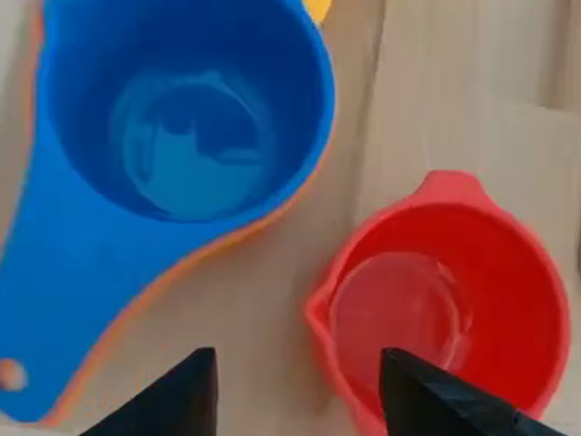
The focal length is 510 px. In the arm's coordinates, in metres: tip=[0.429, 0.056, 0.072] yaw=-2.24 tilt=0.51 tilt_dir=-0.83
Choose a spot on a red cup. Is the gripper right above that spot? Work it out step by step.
Red cup: at (440, 286)
Spot straight below the gripper: (266, 361)
Error right in the image ~ 0.064 m
Error up in the image ~ 0.027 m
Image right, in the arm's axes = (cos(yaw), sin(yaw)) = (cos(-2.24), sin(-2.24)) = (-0.620, -0.784)
Image up, in the arm's axes = (-sin(yaw), cos(yaw)) = (0.784, -0.620)
Move = error right * image right + error up * image up = 0.064 * (-0.620, -0.784) + 0.027 * (0.784, -0.620) = (-0.019, -0.067) m
New position = tip + move = (0.429, 0.056) + (-0.019, -0.067) = (0.410, -0.011) m
Distance to move = sqrt((-0.019)**2 + (-0.067)**2) = 0.070 m
Lined up (within 0.02 m)? 0.070 >= 0.02, so no
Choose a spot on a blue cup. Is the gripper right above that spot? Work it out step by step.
Blue cup: at (187, 82)
Spot straight below the gripper: (266, 361)
Error right in the image ~ -0.030 m
Error up in the image ~ 0.092 m
Image right, in the arm's axes = (cos(yaw), sin(yaw)) = (cos(-2.24), sin(-2.24)) = (-0.620, -0.784)
Image up, in the arm's axes = (-sin(yaw), cos(yaw)) = (0.784, -0.620)
Move = error right * image right + error up * image up = -0.030 * (-0.620, -0.784) + 0.092 * (0.784, -0.620) = (0.091, -0.034) m
New position = tip + move = (0.429, 0.056) + (0.091, -0.034) = (0.520, 0.022) m
Distance to move = sqrt(0.091**2 + (-0.034)**2) = 0.097 m
Lined up (within 0.02 m)? 0.097 >= 0.02, so no
